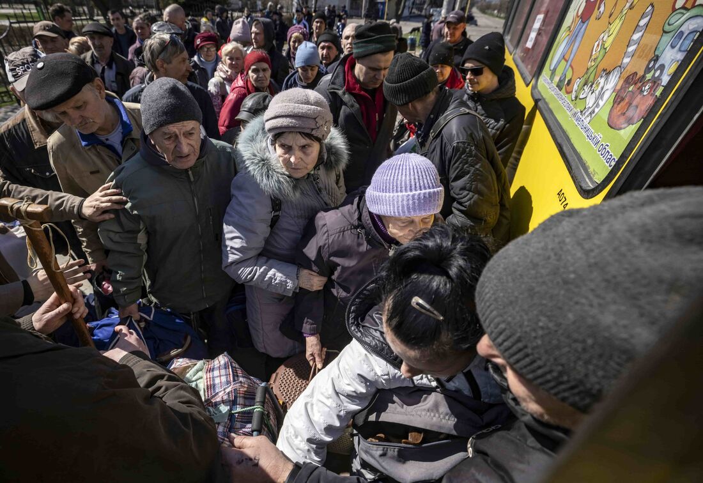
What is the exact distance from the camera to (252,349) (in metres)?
2.69

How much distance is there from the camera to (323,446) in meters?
1.34

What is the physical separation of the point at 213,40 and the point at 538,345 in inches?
239

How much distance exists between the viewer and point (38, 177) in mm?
2596

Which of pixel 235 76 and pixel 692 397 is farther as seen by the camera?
pixel 235 76

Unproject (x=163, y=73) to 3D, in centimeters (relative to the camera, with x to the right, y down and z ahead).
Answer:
(-166, -148, 305)

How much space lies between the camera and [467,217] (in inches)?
82.0

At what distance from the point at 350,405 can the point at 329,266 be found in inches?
29.6

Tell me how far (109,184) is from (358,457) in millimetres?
1842

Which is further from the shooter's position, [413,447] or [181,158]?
[181,158]

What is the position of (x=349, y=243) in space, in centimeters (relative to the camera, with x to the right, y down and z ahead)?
(-1, 1, 171)

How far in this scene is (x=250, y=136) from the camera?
1990 millimetres

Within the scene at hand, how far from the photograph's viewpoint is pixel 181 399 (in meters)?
1.30

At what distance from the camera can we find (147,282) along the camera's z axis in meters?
2.20

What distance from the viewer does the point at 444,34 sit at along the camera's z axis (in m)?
6.12

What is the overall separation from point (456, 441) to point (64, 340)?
2.09 m

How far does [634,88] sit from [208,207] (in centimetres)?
220

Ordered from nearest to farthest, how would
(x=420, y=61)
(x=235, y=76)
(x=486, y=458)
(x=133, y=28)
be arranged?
(x=486, y=458), (x=420, y=61), (x=235, y=76), (x=133, y=28)

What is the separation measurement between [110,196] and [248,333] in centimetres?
125

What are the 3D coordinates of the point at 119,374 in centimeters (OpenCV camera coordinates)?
(-68, 39, 101)

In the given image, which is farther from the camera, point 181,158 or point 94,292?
point 94,292

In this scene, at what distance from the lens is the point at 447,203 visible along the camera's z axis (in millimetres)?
2250

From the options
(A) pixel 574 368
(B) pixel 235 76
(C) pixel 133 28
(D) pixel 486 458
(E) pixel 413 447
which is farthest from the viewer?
(C) pixel 133 28
